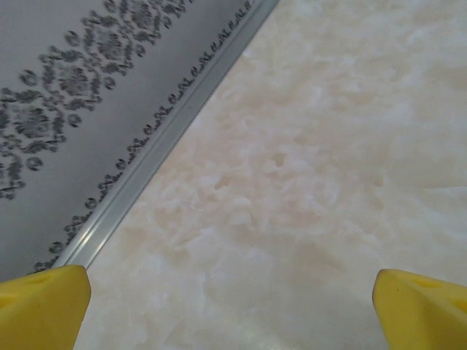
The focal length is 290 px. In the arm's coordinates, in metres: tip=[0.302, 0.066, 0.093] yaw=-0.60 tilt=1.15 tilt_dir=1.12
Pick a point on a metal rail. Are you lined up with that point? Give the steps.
Metal rail: at (168, 139)
Spot straight below the gripper: (279, 331)
Gap right in the image ≈ -0.106 m
Gap up in the image ≈ 0.199 m
Image right, in the arm's axes = (cos(yaw), sin(yaw)) = (cos(-0.60), sin(-0.60)) = (0.825, -0.565)
Image up, in the arm's axes = (-sin(yaw), cos(yaw)) = (0.565, 0.825)
Move = gap right × image right + gap up × image up = -0.106 × (0.825, -0.565) + 0.199 × (0.565, 0.825) = (0.025, 0.224) m
Goal = tip + move = (0.302, 0.066) + (0.025, 0.224) = (0.327, 0.290) m
Length of the move = √(0.025² + 0.224²) = 0.225 m
Lined up (within 0.02 m)? 0.225 ≥ 0.02, so no
